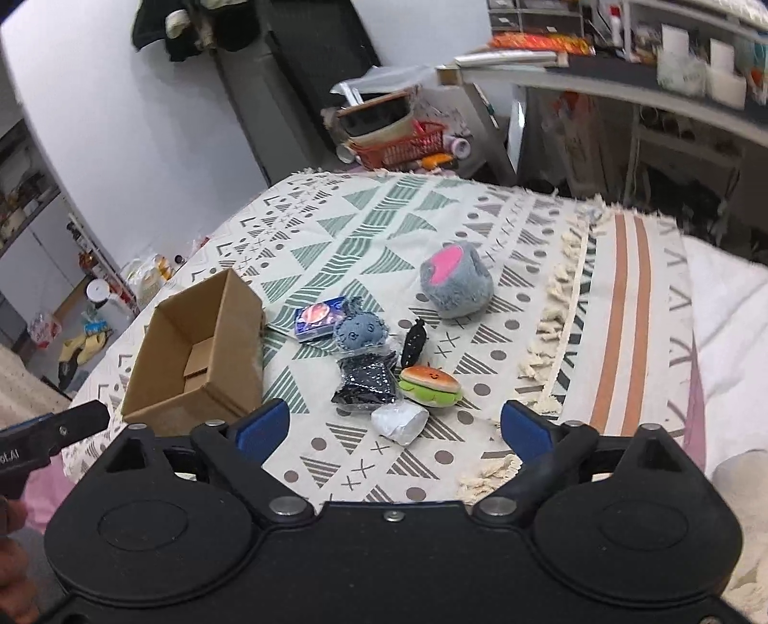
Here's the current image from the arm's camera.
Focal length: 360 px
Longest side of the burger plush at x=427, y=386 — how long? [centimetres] 6.1 centimeters.
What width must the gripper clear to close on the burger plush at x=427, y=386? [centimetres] 3.5 centimeters.
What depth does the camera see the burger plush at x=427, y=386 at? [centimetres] 31.8 centimeters.
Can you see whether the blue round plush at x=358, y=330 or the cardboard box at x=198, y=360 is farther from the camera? The cardboard box.
